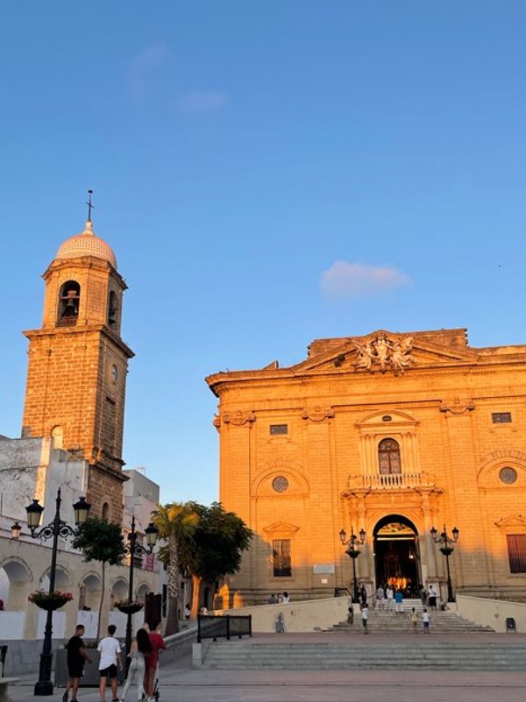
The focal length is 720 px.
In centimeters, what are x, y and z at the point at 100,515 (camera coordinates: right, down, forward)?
(-953, 966, 4150)

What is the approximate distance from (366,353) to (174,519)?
60.6 feet

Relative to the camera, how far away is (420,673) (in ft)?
63.3

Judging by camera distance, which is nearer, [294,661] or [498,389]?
[294,661]

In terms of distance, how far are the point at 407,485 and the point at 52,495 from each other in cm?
2046

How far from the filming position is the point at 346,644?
22.8 m

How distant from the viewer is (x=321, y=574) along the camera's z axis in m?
41.5

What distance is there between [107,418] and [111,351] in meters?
4.34

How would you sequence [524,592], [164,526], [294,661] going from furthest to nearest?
[524,592]
[164,526]
[294,661]

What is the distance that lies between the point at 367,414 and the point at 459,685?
94.3 feet

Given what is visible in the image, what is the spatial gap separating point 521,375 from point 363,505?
12.4m

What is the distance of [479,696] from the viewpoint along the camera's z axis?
46.9ft

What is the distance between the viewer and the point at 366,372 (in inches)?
1787

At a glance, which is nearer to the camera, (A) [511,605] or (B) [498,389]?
(A) [511,605]

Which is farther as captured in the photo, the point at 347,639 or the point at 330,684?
the point at 347,639

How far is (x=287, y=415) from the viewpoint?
45917mm

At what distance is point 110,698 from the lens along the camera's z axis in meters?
15.0

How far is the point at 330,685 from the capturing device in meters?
16.5

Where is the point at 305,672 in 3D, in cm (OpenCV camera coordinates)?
(123, 925, 2017)

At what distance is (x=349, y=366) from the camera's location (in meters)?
45.9

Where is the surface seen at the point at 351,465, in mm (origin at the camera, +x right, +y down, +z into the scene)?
(5436, 7093, 43974)

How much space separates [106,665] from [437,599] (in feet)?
85.4

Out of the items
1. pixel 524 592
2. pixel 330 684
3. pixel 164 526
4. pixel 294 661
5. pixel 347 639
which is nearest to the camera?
pixel 330 684
